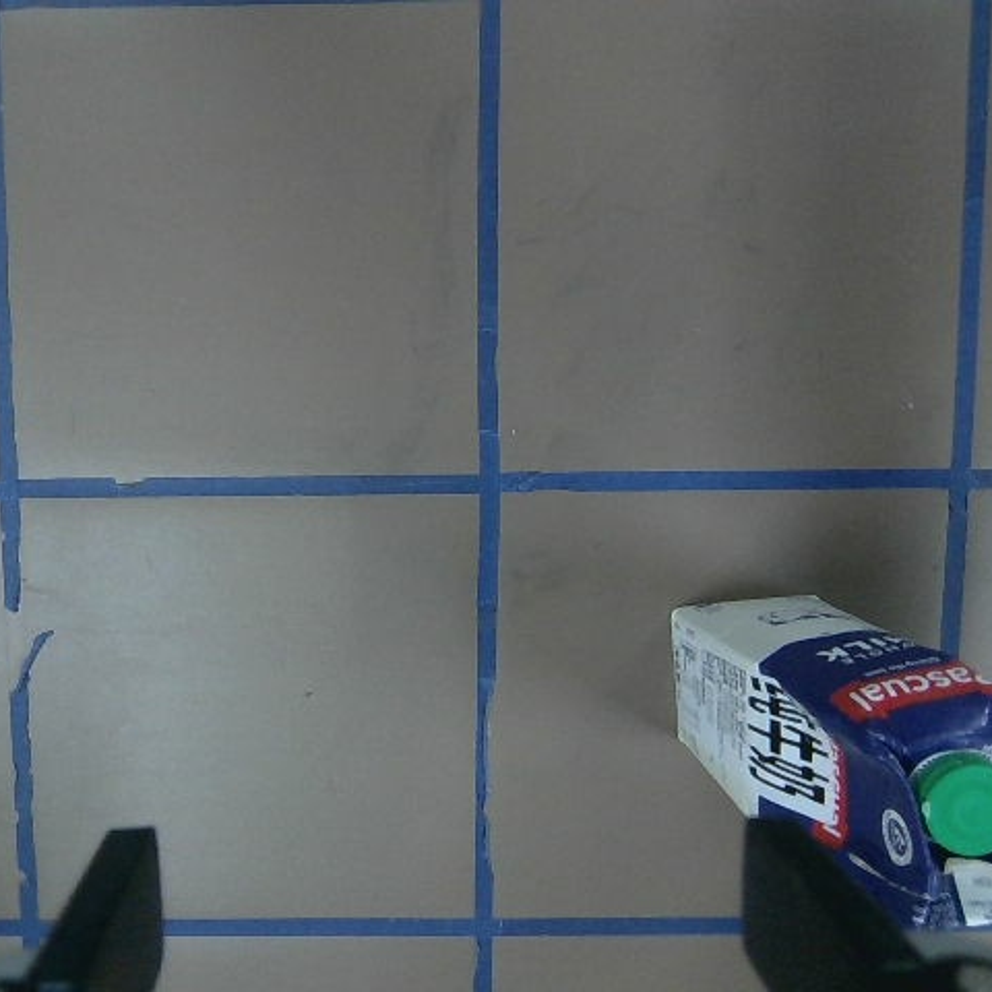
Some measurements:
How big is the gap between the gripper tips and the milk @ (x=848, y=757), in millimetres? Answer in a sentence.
The milk @ (x=848, y=757) sits 240mm from the gripper's fingertips.
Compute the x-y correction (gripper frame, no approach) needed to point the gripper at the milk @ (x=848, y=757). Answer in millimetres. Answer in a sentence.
Aligning the claw with the milk @ (x=848, y=757) in the end effector's frame takes 155mm to the right and 54mm down.
